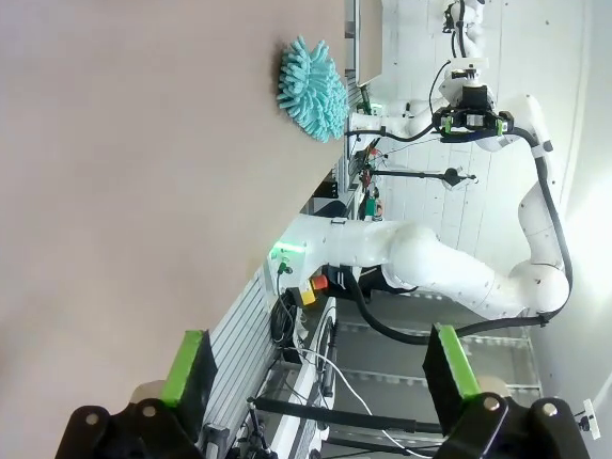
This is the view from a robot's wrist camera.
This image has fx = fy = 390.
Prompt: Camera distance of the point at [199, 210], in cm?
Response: 34.6 centimetres

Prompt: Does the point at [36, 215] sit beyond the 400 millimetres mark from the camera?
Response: no

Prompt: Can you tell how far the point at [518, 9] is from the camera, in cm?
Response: 201.7 centimetres

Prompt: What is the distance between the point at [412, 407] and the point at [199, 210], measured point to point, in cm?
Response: 278.1 centimetres

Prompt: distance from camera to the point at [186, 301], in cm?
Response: 33.4 centimetres

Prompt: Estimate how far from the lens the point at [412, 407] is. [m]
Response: 2.613 metres

